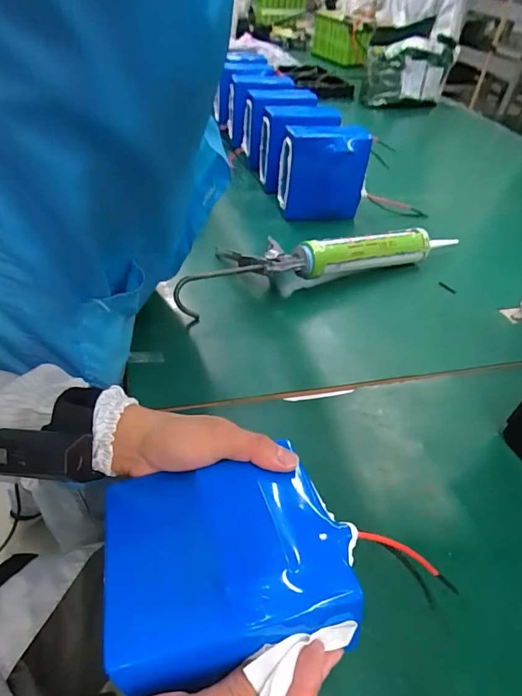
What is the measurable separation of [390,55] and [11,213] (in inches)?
57.33

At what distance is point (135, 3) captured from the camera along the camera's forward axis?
0.242 m

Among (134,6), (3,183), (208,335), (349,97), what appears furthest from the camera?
(349,97)

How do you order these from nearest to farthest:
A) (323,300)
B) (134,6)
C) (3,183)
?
(134,6) < (3,183) < (323,300)

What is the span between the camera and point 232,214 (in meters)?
0.978

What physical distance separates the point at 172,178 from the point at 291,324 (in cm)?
27.7

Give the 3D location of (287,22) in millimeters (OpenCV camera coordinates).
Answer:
(114, -1494, 2458)

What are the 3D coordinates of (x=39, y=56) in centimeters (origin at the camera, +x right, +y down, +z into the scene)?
(-11.3, -14.0, 24.8)

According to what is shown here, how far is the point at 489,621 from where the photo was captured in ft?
1.040

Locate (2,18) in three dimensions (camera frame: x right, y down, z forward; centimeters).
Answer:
(-12.2, -14.8, 23.5)

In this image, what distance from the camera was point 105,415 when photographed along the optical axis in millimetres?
305

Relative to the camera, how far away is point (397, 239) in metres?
0.732

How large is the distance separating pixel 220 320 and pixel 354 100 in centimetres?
132.4

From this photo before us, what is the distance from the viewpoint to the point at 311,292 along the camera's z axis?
0.695m

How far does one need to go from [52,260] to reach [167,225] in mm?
136

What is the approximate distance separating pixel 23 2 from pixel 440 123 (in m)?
1.519

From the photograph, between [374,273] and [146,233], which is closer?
[146,233]

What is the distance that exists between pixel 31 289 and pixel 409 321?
1.675ft

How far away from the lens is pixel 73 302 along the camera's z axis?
382 millimetres

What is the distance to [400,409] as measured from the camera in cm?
49.1

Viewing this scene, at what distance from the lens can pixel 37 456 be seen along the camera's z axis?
26.8 cm

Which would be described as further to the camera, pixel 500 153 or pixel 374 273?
pixel 500 153
